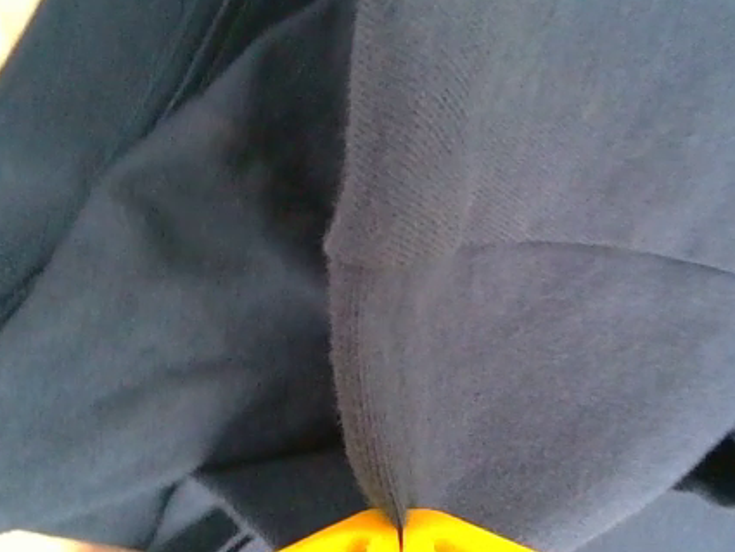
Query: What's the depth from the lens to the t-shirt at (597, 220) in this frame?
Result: I'd say 0.149 meters.
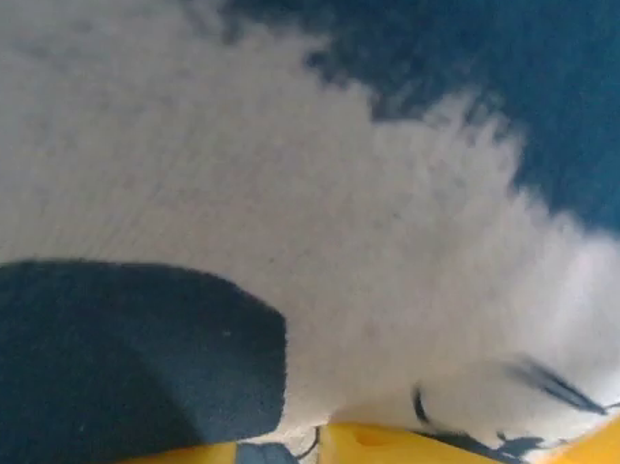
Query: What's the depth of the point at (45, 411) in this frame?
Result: I'd say 0.061 meters.
